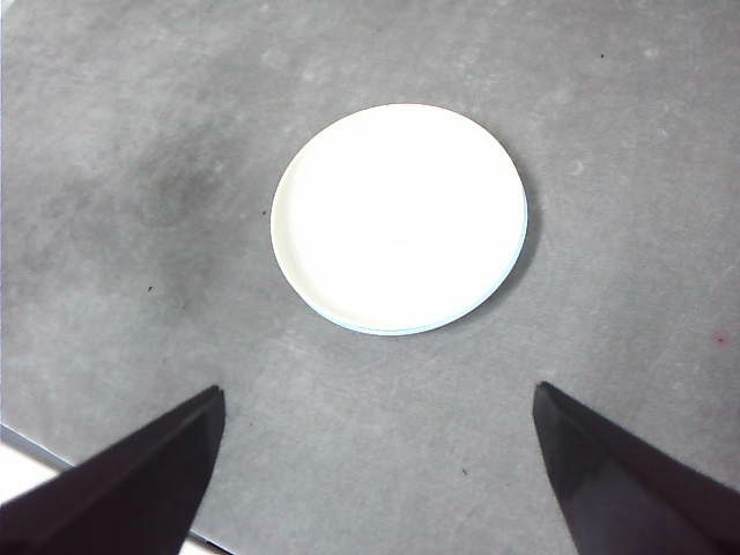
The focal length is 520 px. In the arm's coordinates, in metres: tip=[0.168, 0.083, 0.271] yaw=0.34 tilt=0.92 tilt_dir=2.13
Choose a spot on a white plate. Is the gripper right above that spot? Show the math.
White plate: pixel (400, 217)
Going straight down, the gripper lands at: (483, 513)
Error right in the image: about -0.046 m
Error up in the image: about 0.229 m
Image right, in the arm's axes = (cos(yaw), sin(yaw)) = (cos(0.34), sin(0.34)) = (0.943, 0.333)
Image up, in the arm's axes = (-sin(yaw), cos(yaw)) = (-0.333, 0.943)
Move = error right * image right + error up * image up = -0.046 * (0.943, 0.333) + 0.229 * (-0.333, 0.943) = (-0.120, 0.201) m
Goal = tip + move = (0.168, 0.083) + (-0.120, 0.201) = (0.048, 0.284) m
Length of the move = sqrt((-0.120)^2 + 0.201^2) = 0.234 m
Lined up (within 0.02 m)? 0.234 >= 0.02, so no
